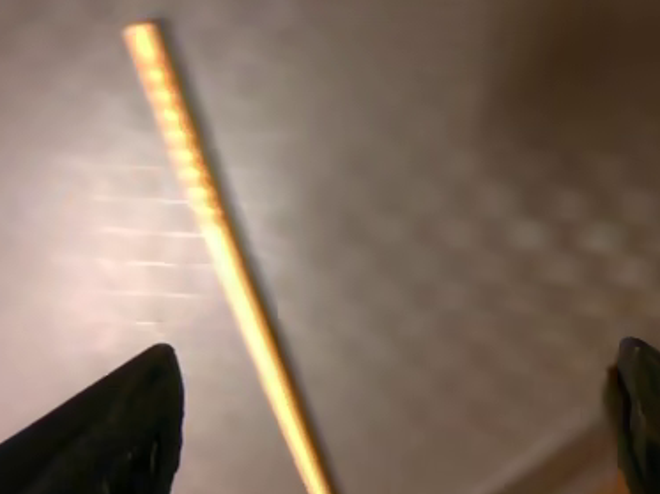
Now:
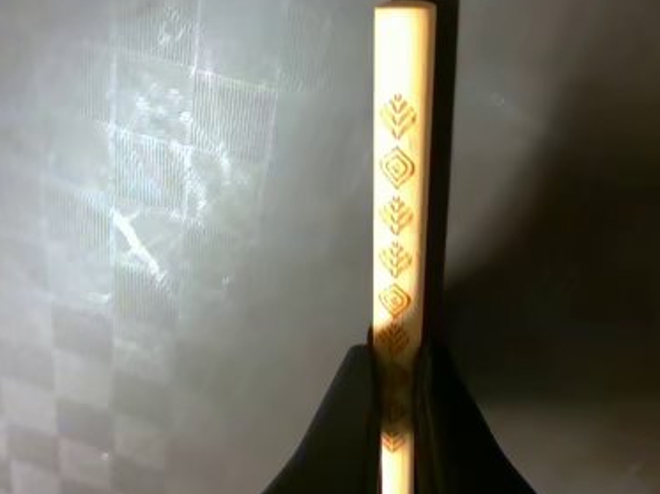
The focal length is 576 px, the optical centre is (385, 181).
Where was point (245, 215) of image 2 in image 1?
[127, 121]
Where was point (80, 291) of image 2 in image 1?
[57, 184]
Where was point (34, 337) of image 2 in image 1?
[36, 221]
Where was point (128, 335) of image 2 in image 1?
[83, 204]
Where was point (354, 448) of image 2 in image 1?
on the gripper
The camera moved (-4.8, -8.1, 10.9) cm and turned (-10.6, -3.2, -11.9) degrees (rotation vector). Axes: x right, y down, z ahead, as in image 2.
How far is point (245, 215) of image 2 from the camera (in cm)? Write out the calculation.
Match in image 1: (127, 121)
Lens distortion: small
With the camera's turn undone = (127, 121) rotated by (10.6, 3.2, 11.9) degrees = (183, -38)
Shift in y = -38 - 215 = -253 px
Pixels from centre = -38 - 181 = -219 px
Depth = (focal length × move down - pixels from centre × move ahead) / shift = (576 × (-8.1) - (-219) × 10.9) / (-253) = (-4665.6 - (-2387.1)) / (-253) = -2278.5 / (-253) = 9.0 cm
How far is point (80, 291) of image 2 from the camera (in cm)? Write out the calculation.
Match in image 1: (57, 184)
Lens distortion: small
With the camera's turn undone = (57, 184) rotated by (10.6, 3.2, 11.9) degrees = (107, 14)
Shift in y = 14 - 291 = -277 px
Pixels from centre = 14 - 181 = -167 px
Depth = (focal length × move down - pixels from centre × move ahead) / shift = (576 × (-8.1) - (-167) × 10.9) / (-277) = (-4665.6 - (-1820.3)) / (-277) = -2845.3 / (-277) = 10.3 cm
